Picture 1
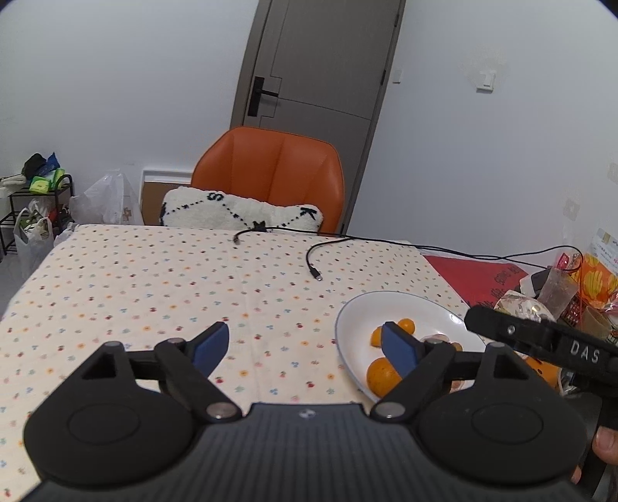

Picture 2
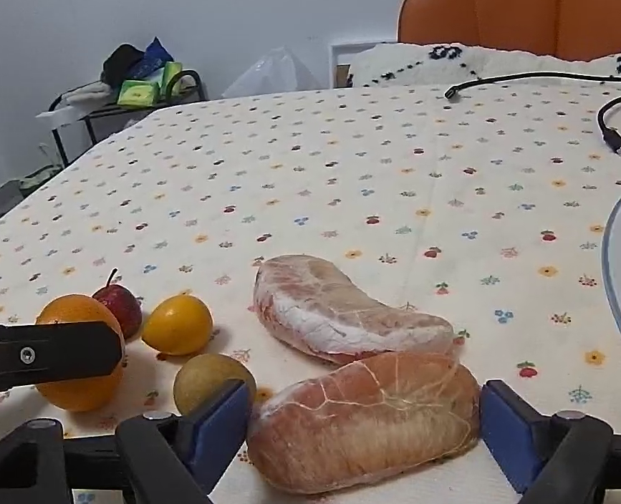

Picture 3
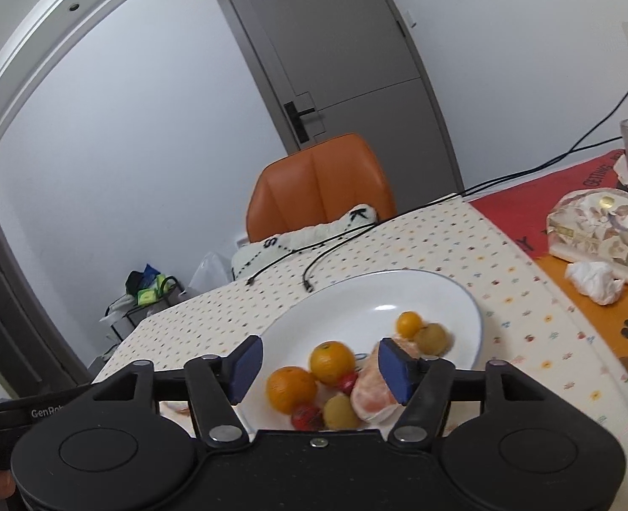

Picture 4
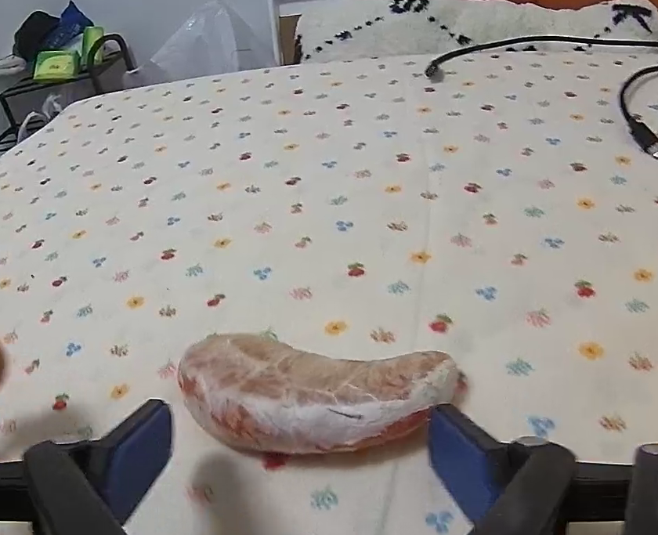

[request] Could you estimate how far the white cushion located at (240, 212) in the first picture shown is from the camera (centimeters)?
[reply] 78
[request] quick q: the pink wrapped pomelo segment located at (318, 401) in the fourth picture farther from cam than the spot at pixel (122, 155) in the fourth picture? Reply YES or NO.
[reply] NO.
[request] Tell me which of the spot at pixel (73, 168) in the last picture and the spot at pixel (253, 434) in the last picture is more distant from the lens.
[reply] spot at pixel (73, 168) in the last picture
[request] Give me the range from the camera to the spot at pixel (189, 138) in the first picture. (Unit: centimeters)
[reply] 143
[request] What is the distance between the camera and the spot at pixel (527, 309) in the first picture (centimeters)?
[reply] 37
